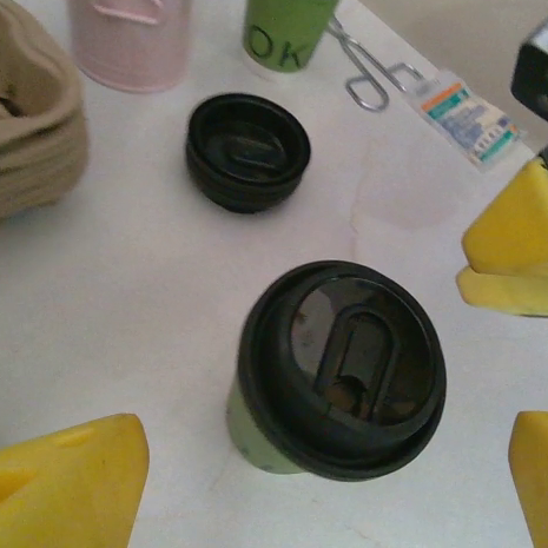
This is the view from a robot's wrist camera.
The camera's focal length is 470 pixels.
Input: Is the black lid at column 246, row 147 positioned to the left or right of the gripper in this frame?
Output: Left.
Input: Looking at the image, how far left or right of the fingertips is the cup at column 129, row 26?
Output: 13.7 cm left.
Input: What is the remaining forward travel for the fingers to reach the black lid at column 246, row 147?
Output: 28.3 cm.
